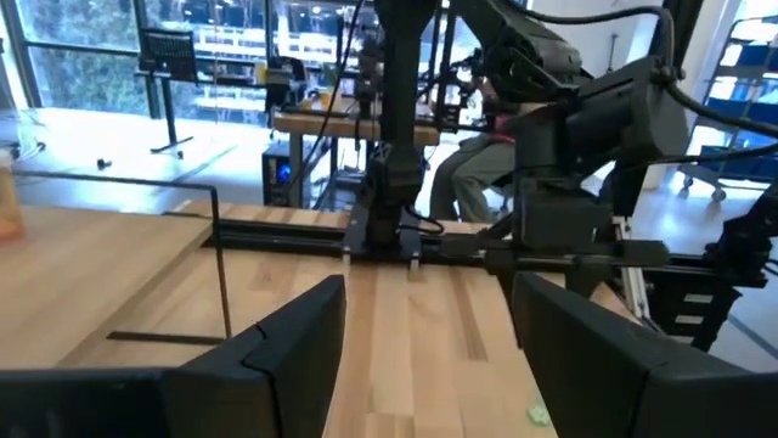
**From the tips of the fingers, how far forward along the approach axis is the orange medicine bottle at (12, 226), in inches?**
7.6 in

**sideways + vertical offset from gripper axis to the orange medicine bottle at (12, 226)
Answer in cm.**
left: 31.3 cm; down: 5.3 cm

